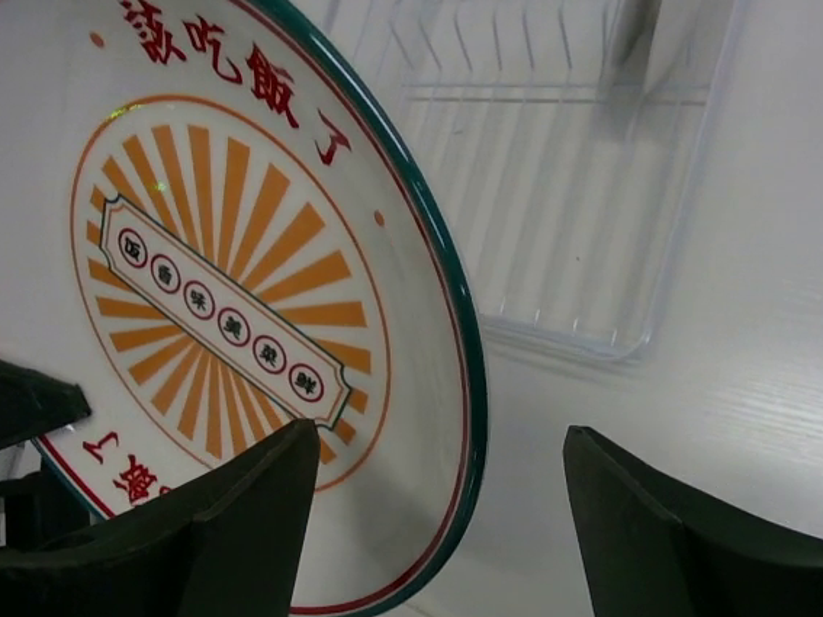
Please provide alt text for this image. A white plate with a dark green rim, red Chinese characters and an orange sunburst design is tilted near a clear plastic rack on a pale surface.
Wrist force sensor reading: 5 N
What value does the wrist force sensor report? 5 N
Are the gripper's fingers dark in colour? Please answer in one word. Yes
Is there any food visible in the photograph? No, there is no food visible in the photograph.
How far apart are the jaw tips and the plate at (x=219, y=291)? 3.1 inches
